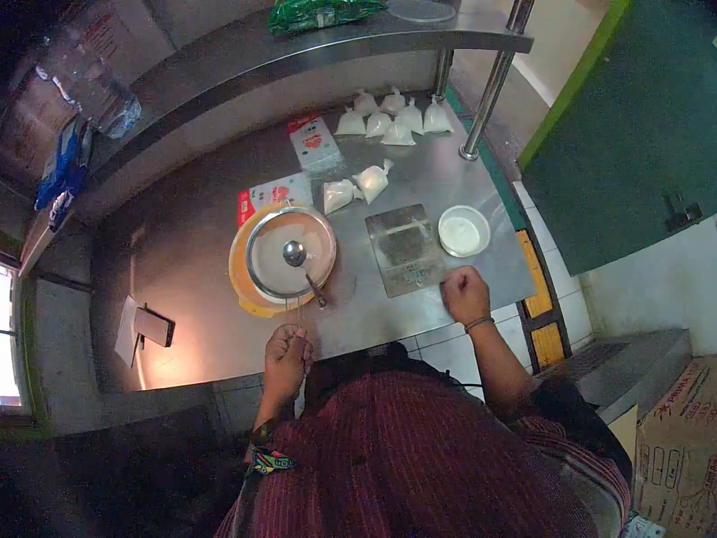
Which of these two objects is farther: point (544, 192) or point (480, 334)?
point (544, 192)

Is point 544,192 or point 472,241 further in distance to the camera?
point 544,192

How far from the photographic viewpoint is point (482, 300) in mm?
485

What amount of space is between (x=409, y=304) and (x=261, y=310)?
0.992 feet

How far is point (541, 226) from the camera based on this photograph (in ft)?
4.232

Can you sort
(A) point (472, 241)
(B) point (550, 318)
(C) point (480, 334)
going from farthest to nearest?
(B) point (550, 318)
(A) point (472, 241)
(C) point (480, 334)

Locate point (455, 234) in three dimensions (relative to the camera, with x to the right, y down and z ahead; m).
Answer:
(0.202, -0.073, 0.550)

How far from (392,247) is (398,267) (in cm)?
4.7

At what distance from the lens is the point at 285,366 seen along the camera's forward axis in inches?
15.61

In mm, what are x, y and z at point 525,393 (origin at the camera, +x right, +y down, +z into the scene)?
(264, 201, 351)

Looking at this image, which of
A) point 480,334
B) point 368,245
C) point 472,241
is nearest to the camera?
point 480,334

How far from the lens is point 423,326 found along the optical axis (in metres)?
0.559

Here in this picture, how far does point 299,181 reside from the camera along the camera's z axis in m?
0.663

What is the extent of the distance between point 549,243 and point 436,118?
1.059 metres

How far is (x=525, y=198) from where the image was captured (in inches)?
53.44

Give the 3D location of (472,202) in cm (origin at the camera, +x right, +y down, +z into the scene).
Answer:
(27.1, -16.4, 61.2)

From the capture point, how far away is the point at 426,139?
2.178 ft

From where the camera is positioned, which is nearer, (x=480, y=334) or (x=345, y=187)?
(x=480, y=334)

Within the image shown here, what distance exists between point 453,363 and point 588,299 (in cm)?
85.7

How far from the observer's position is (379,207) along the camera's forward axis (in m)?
0.626

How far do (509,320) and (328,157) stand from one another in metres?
1.204

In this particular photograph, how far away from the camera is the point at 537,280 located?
4.137 feet

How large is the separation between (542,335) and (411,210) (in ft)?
3.669
